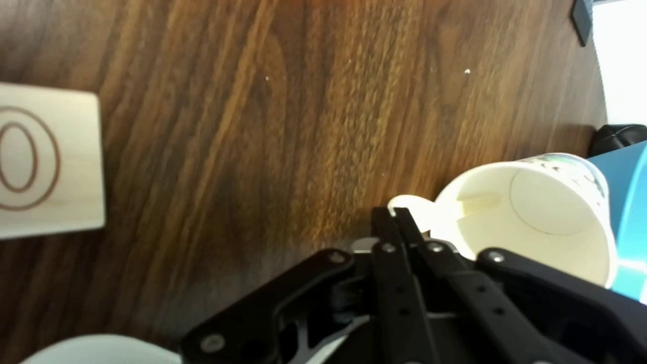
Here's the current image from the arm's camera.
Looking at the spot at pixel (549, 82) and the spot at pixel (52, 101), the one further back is the spot at pixel (549, 82).
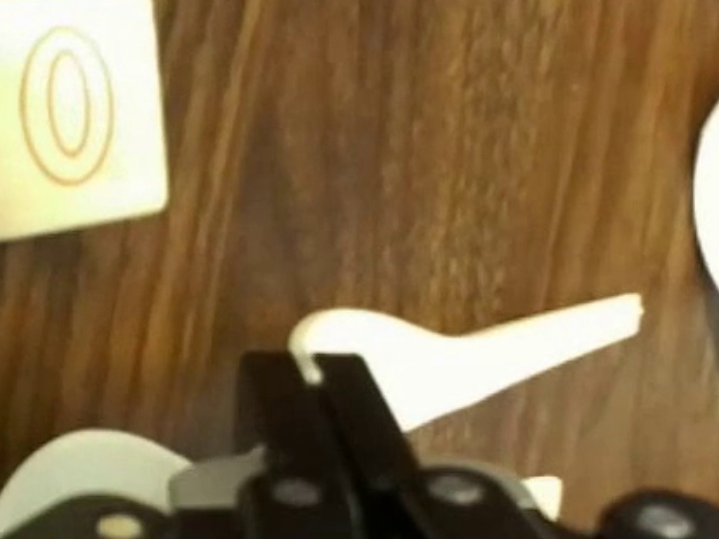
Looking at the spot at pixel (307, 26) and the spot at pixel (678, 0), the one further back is the spot at pixel (678, 0).
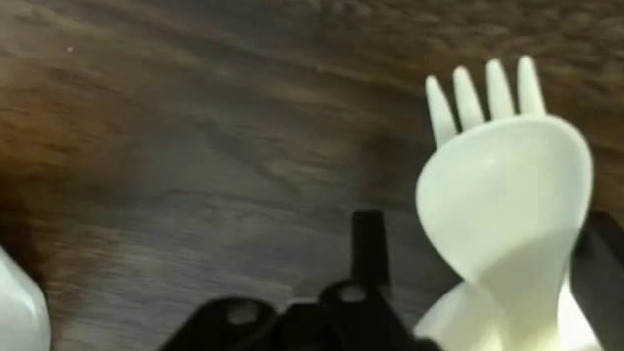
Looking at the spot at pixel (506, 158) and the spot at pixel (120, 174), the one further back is the spot at pixel (120, 174).
